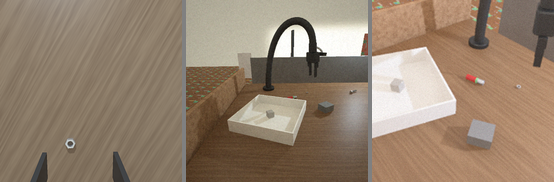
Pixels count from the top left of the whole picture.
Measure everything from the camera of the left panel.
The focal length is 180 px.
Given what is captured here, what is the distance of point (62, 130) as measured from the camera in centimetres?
25.9

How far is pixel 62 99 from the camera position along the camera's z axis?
256mm

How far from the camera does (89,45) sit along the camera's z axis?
0.831 ft

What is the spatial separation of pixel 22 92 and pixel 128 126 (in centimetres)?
16.4

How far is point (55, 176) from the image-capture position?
26.3 centimetres

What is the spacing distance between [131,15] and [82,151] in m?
0.211

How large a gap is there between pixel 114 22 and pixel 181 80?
0.130m

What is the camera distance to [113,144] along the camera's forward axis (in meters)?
0.265

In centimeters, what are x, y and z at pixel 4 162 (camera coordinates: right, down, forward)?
(-13.0, 10.7, 25.7)

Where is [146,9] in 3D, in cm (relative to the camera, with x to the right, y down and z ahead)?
(7.9, -11.7, 25.5)

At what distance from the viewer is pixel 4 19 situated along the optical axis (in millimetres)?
243

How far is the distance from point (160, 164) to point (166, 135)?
45mm

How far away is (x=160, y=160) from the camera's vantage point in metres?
0.271

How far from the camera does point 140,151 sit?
0.881 ft
